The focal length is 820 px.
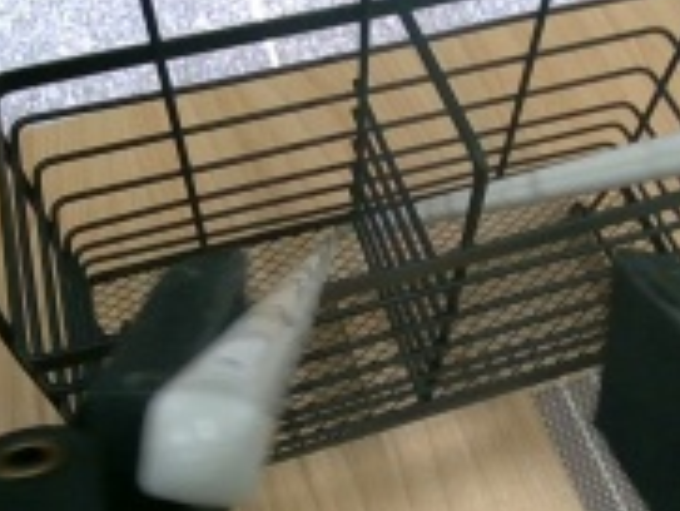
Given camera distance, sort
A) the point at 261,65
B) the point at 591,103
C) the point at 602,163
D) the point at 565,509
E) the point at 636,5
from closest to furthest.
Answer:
1. the point at 602,163
2. the point at 565,509
3. the point at 591,103
4. the point at 636,5
5. the point at 261,65

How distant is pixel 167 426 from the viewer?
0.227 feet

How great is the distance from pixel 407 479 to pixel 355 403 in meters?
0.033

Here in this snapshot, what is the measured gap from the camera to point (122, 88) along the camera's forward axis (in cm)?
123.4

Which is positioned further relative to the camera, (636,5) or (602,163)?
(636,5)

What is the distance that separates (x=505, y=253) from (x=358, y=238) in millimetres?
146

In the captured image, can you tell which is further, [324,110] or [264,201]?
[324,110]

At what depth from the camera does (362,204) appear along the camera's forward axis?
281 millimetres

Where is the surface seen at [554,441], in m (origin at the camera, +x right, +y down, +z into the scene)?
(0.075, 0.065, 0.284)

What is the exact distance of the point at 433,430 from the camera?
0.941 ft

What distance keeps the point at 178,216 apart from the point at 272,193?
0.040 meters

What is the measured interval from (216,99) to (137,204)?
6.5cm

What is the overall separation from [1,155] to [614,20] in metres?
0.311

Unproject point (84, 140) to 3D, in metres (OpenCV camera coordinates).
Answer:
(-0.112, -0.050, 0.360)

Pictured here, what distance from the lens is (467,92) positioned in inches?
14.68

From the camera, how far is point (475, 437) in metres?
0.285

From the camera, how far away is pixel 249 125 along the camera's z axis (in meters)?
0.363

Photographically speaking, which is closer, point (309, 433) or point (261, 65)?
point (309, 433)

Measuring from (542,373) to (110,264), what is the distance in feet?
0.556

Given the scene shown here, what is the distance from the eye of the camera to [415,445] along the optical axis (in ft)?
0.932

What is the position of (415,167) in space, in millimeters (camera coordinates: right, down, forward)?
(32, -37, 347)

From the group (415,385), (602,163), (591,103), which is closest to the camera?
(602,163)

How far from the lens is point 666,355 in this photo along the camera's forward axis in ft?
0.285
